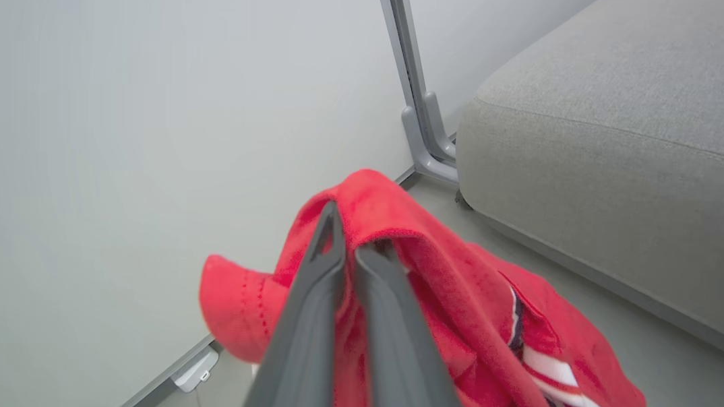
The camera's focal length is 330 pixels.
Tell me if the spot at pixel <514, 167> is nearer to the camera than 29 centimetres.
no

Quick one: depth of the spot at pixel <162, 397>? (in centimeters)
roughly 72.3 centimetres

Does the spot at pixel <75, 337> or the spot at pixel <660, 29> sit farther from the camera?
the spot at pixel <75, 337>

